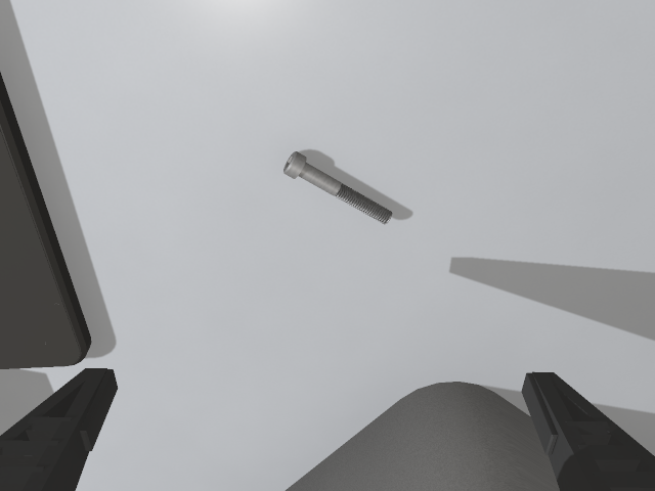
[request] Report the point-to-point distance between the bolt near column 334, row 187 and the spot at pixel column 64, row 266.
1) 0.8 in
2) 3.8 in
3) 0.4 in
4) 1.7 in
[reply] 2
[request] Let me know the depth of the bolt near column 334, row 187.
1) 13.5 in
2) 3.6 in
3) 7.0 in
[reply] 3
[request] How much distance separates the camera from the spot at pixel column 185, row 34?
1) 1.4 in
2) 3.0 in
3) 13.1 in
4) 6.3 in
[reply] 4
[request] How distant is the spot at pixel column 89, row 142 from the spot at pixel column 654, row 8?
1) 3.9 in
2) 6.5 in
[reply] 2
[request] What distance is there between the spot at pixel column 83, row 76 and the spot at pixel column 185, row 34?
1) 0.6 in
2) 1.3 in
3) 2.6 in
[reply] 2
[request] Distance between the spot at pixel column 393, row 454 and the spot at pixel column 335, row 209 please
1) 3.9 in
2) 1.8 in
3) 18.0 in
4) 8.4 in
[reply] 1
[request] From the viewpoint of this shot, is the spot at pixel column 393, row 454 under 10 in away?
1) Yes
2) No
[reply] 1
